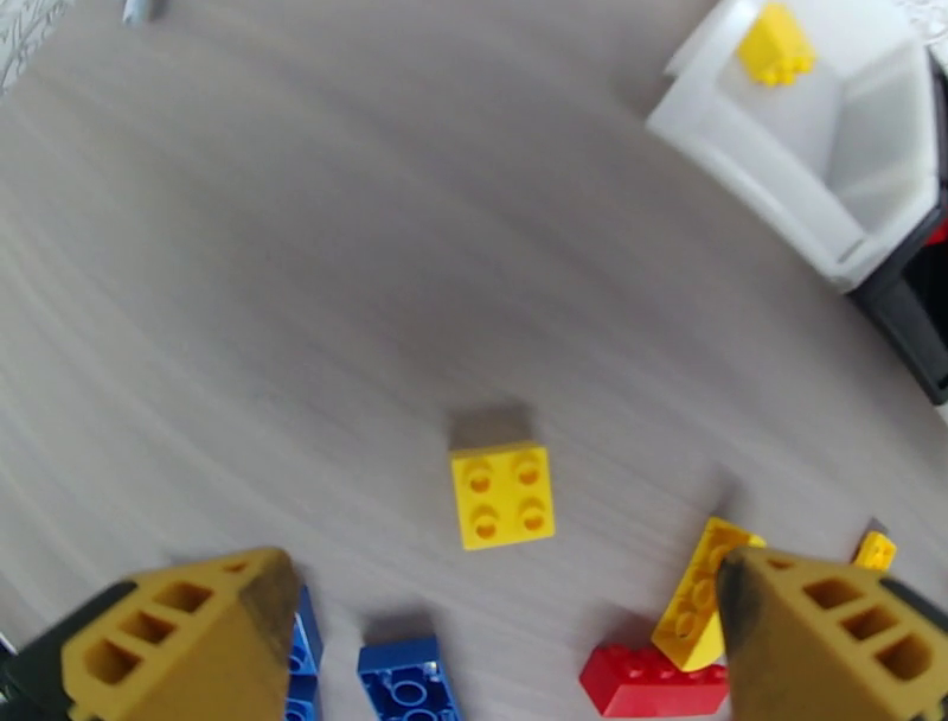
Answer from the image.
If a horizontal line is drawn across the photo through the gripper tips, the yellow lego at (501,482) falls above it.
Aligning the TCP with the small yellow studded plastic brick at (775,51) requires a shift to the right.
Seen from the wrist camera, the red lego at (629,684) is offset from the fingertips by 4.9 centimetres to the right.
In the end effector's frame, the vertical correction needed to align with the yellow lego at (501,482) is 2.8 centimetres down.
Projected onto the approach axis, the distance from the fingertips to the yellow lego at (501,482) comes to 6.2 centimetres.
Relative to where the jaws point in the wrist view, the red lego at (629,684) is 10.3 centimetres down.
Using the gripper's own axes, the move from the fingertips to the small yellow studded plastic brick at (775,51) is 13.8 centimetres to the right, 13.1 centimetres up and 16.9 centimetres forward.
